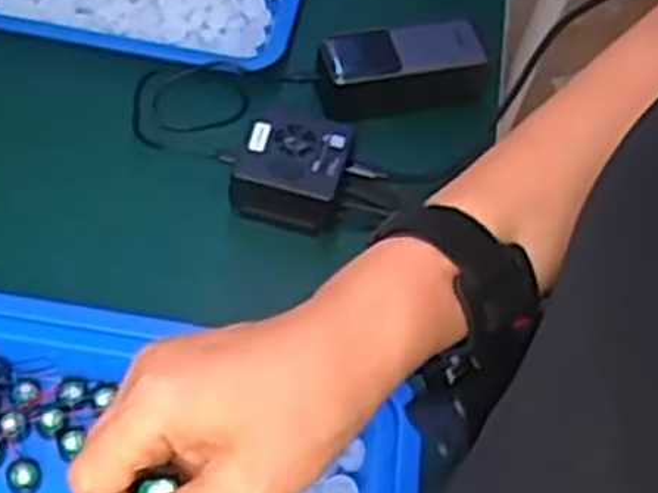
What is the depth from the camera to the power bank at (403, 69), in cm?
77.1
